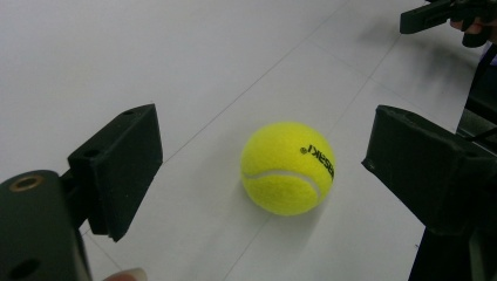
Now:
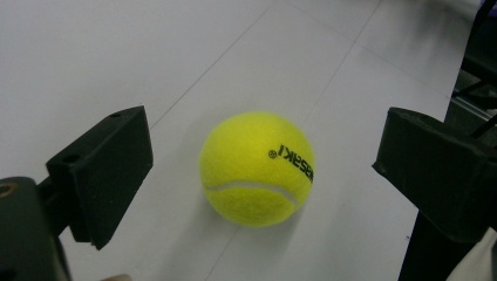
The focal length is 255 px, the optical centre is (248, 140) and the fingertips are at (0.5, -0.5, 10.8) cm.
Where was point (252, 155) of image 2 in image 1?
[288, 150]
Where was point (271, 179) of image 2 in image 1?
[301, 169]
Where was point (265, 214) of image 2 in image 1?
[295, 199]
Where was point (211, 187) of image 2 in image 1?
[251, 176]
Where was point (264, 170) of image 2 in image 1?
[296, 161]
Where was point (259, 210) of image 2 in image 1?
[290, 195]
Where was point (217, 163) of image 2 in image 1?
[259, 156]
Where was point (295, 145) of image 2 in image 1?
[321, 147]
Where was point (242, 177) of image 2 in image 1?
[278, 166]
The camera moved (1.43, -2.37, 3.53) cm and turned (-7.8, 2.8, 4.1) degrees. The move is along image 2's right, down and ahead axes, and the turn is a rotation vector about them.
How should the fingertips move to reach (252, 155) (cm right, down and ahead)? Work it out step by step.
Match in image 1: (288, 150)
Lens distortion: small
Corrected for the turn = (288, 150) rotated by (7.8, -2.8, -4.1) degrees = (275, 113)
Shift in y = 113 - 155 = -42 px
Pixels from centre = 113 - 140 = -27 px
Depth = (focal length * move down - pixels from centre * move ahead) / shift = (255 * (-2.37) - (-27) * 3.53) / (-42) = (-604.35 - (-95.31)) / (-42) = -509.04 / (-42) = 12.1 cm
Right of the camera = (x - centre x) * depth / focal length = (252 - 248) * 12.1 / 255 = 0.2 cm
Down from the camera = (y - centre y) * depth / focal length = (155 - 140) * 12.1 / 255 = 0.7 cm
From the fingertips = (right, down, depth) - fingertips = (0.2, 0.7, 12.1) - (0.5, -0.5, 10.8) = (-0.3, 1.2, 1.3) cm
Between the fingers? maybe
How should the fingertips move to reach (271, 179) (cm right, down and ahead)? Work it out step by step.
Match in image 1: (301, 169)
Lens distortion: small
Corrected for the turn = (301, 169) rotated by (7.8, -2.8, -4.1) degrees = (289, 131)
Shift in y = 131 - 179 = -48 px
Pixels from centre = 131 - 140 = -9 px
Depth = (focal length * move down - pixels from centre * move ahead) / shift = (255 * (-2.37) - (-9) * 3.53) / (-48) = (-604.35 - (-31.77)) / (-48) = -572.58 / (-48) = 11.9 cm
Right of the camera = (x - centre x) * depth / focal length = (271 - 248) * 11.9 / 255 = 1.1 cm
Down from the camera = (y - centre y) * depth / focal length = (179 - 140) * 11.9 / 255 = 1.8 cm
From the fingertips = (right, down, depth) - fingertips = (1.1, 1.8, 11.9) - (0.5, -0.5, 10.8) = (0.6, 2.3, 1.1) cm
Between the fingers? no
